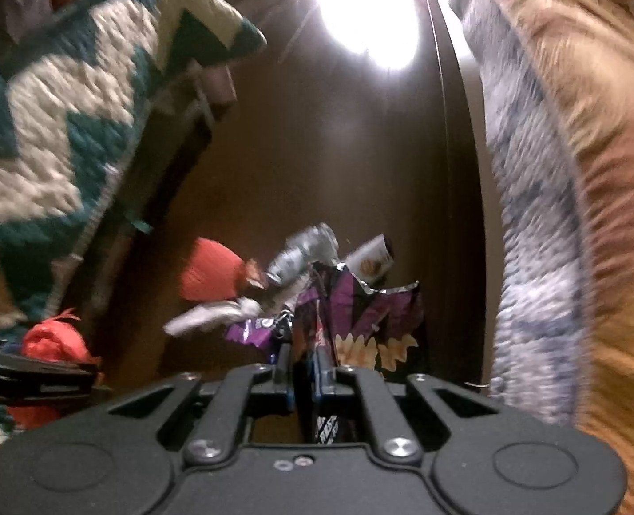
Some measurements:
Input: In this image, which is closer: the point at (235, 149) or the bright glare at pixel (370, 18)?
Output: The nearer one is the point at (235, 149).
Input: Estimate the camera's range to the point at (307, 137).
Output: It's roughly 25 inches from the lens.
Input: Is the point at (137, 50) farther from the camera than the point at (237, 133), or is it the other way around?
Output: The point at (237, 133), it's more distant.
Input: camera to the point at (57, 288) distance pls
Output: Roughly 12 inches.
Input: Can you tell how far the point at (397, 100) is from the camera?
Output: About 28 inches from the camera.
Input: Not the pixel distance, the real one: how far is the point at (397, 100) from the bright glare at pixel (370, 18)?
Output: Straight line: 20 inches.
